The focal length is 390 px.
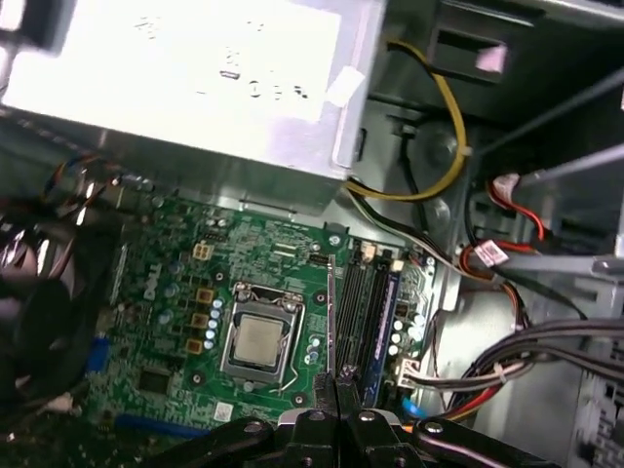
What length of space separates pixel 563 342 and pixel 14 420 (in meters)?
0.288

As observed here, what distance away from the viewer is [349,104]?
0.145m

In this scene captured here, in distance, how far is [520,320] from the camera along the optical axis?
9.76 inches

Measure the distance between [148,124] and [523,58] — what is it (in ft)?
0.610

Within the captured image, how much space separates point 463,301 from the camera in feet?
0.998

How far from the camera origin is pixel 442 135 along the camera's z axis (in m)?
0.303

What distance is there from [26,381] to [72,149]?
118 millimetres

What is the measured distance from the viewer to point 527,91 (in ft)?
0.758

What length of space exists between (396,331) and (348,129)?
0.582ft

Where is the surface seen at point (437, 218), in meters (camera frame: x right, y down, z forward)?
(0.098, -0.016, 0.300)

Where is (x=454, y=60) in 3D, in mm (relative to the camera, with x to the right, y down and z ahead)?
(57, -71, 153)

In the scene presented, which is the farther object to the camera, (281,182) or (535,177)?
(535,177)

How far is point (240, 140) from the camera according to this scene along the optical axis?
0.471 feet

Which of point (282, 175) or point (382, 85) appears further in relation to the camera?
point (382, 85)

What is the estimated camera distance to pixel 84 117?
0.141 metres

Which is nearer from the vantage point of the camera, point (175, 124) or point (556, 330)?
point (175, 124)

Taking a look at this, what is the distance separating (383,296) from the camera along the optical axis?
0.902 feet
